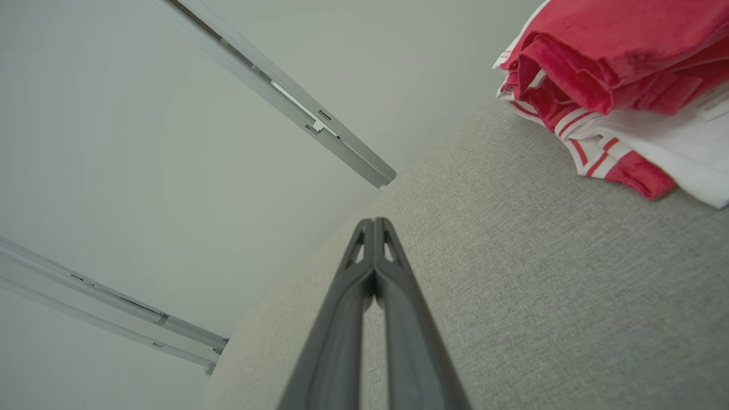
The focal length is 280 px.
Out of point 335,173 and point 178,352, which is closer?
point 335,173

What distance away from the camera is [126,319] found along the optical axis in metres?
1.03

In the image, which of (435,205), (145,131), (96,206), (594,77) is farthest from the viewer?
(96,206)

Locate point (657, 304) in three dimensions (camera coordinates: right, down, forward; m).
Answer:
(0.146, 0.051, 0.133)

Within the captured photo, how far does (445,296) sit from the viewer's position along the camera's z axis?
22.7 centimetres

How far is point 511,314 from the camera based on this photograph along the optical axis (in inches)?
7.19

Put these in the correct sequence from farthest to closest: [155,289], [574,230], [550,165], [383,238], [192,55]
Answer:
[155,289] > [192,55] > [550,165] > [574,230] > [383,238]

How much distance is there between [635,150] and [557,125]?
0.07 metres

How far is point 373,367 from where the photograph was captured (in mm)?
241

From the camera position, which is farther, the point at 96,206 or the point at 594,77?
the point at 96,206

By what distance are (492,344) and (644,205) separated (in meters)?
0.12

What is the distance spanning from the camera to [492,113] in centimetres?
34.2

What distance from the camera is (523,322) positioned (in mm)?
174

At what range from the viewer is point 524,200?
224mm

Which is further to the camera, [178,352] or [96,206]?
[178,352]

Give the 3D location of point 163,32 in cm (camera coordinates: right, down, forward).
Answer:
(-44.3, -37.5, 59.6)

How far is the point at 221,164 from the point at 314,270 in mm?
488

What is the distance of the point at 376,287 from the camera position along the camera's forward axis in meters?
0.08

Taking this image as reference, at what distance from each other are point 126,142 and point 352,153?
0.60 m

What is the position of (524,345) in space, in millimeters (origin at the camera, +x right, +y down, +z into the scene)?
(97, 86, 167)

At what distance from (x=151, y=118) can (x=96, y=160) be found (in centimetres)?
23.1

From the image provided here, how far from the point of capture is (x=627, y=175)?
0.17 meters

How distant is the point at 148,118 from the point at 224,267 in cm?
52.5
